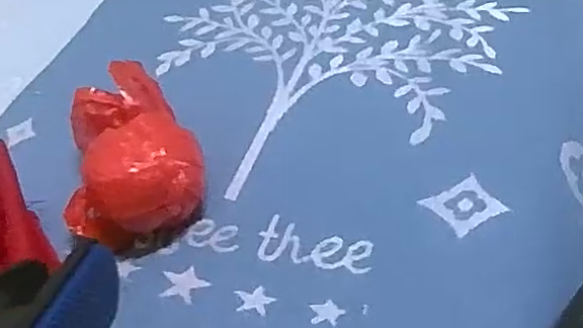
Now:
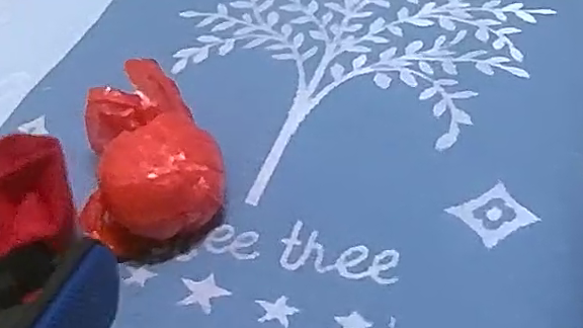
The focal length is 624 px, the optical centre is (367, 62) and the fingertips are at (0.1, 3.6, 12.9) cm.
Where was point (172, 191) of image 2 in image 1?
[153, 186]
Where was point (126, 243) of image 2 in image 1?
[110, 237]
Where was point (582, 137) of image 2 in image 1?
[554, 131]
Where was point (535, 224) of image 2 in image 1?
[505, 214]
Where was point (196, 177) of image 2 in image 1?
[176, 172]
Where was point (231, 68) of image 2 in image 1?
[212, 69]
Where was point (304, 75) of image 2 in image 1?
[282, 75]
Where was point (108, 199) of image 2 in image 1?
[93, 195]
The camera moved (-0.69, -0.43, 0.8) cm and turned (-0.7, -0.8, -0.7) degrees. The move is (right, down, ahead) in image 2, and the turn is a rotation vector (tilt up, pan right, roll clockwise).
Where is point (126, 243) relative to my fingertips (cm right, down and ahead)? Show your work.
In image 1: (110, 237)
Lens distortion: significant, but it mostly cancels in the depth
With the camera's turn undone = (110, 237) rotated by (0.7, 0.8, 0.7) degrees = (119, 225)
Parallax in y = 225 - 243 = -18 px
Pixels from centre = 225 - 62 = 163 px
Depth = (focal length * move down - pixels from centre * move ahead) / parallax = (624 * (-0.43) - 163 * 0.8) / (-18) = (-268.32 - 130.4) / (-18) = -398.72 / (-18) = 22.2 cm
Right of the camera ≈ -9.3 cm
Down from the camera ≈ 7.0 cm
From the fingertips = (right, down, depth) - fingertips = (-9.3, 7.0, 22.2) - (0.1, 3.6, 12.9) = (-9.4, 3.4, 9.3) cm
Between the fingers? no
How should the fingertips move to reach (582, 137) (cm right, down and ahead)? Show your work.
In image 1: (554, 131)
Lens distortion: too large to triangulate
Depth by eye ≈ 25.0 cm
Right of the camera ≈ 9.1 cm
Down from the camera ≈ 3.1 cm
From the fingertips = (right, down, depth) - fingertips = (9.1, 3.1, 25.0) - (0.1, 3.6, 12.9) = (9.0, -0.5, 12.1) cm
Between the fingers? no
